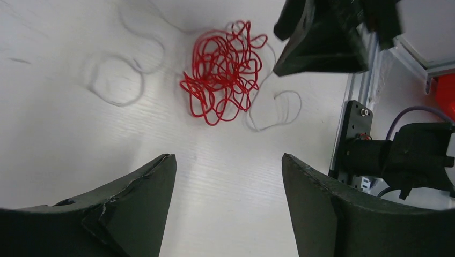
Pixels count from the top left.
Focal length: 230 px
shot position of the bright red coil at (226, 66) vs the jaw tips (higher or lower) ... higher
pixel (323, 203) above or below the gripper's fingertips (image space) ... below
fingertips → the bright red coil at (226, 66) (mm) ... 174
